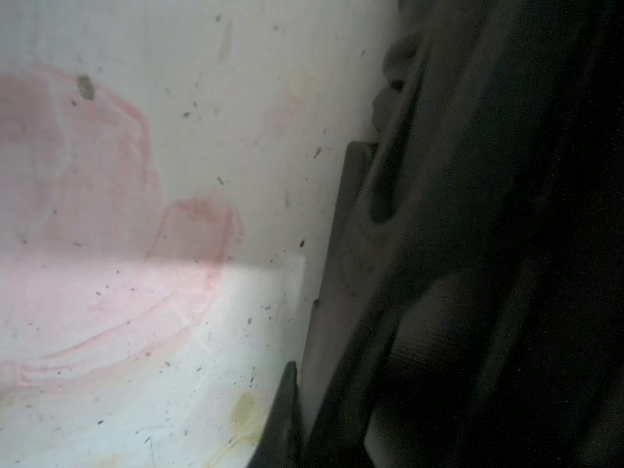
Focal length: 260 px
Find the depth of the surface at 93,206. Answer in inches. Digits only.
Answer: 3.3
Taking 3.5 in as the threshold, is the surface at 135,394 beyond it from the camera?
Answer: Yes.
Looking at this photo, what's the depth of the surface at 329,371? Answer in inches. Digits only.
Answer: 2.6
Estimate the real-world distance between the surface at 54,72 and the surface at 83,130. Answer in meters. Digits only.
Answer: 0.015
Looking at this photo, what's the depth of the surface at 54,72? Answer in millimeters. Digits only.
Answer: 71
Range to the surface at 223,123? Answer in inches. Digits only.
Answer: 3.6
